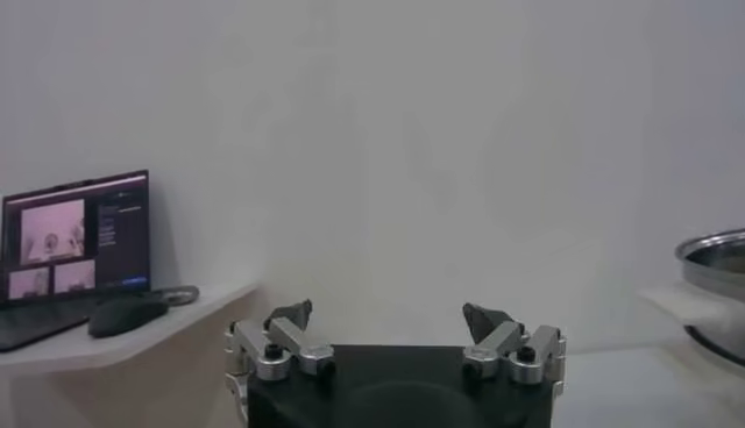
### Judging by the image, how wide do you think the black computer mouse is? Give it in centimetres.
about 4.6 centimeters

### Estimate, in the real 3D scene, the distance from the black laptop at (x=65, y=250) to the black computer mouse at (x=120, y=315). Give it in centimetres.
about 44.0 centimeters

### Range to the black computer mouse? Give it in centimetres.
about 50.8 centimeters

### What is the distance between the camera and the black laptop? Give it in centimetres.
about 80.7 centimeters

